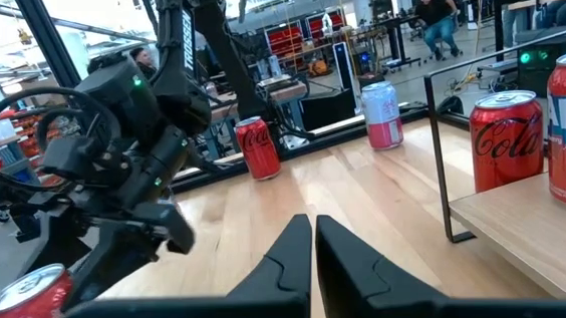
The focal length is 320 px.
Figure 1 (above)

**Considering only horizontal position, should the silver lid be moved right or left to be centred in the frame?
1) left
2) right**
2

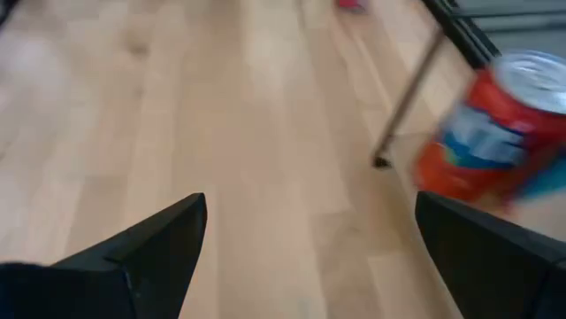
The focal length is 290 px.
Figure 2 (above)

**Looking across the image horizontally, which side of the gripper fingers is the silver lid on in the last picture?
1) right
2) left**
1

